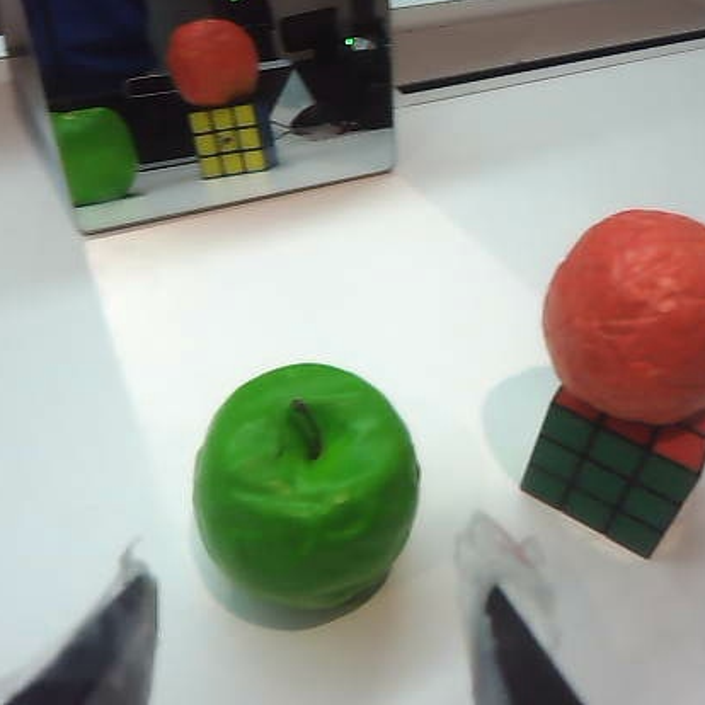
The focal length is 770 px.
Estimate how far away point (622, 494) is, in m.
0.299
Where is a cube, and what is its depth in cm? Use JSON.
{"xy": [622, 475], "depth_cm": 29.4}
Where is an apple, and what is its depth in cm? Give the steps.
Position in the image: (309, 474)
Edges: (261, 595), (353, 375)
Apparent size = √((353 - 261)² + (595 - 375)²) = 238 px
Physical size ≈ 7.8 cm
Depth = focal length · physical size / apparent size = 770 · 7.8 / 238 = 25.2 cm
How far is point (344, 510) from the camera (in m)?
0.240
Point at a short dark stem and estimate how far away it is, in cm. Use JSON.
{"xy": [309, 428], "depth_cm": 26.0}
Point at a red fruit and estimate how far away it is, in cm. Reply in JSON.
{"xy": [653, 300], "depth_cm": 24.5}
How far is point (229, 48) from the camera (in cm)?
41.7
